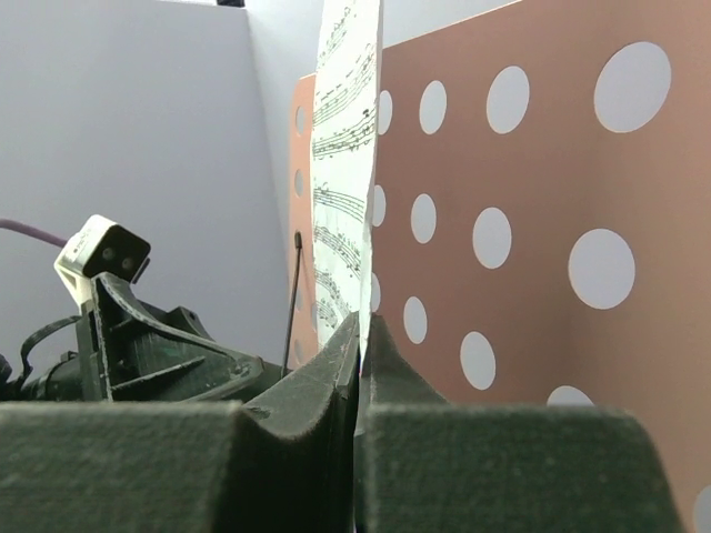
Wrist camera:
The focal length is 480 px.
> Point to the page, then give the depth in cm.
(342, 167), 14 cm
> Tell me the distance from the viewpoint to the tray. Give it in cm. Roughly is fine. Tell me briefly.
I can't tell, because I don't see any tray.
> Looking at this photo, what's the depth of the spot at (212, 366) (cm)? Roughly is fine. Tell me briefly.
The z-distance from the camera to the spot at (212, 366) is 27 cm.
